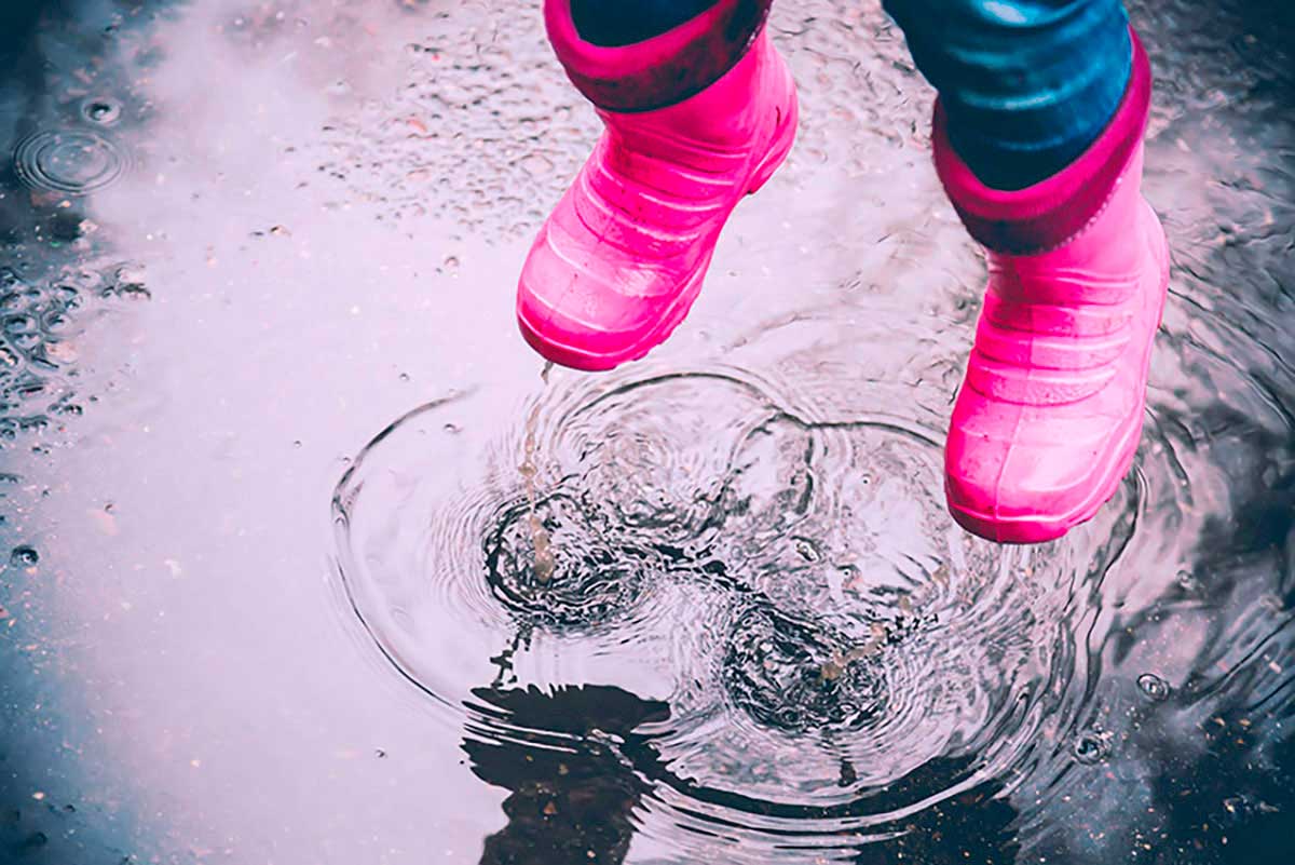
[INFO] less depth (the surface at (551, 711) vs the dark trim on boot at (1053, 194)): dark trim on boot at (1053, 194)
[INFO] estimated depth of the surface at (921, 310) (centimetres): 102.2
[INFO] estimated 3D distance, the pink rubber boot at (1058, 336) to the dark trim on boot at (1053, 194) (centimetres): 9.9
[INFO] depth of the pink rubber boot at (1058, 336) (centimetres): 83.6
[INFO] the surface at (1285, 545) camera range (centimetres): 93.5
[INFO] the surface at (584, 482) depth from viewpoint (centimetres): 94.6
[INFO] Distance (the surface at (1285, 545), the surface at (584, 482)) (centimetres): 33.6
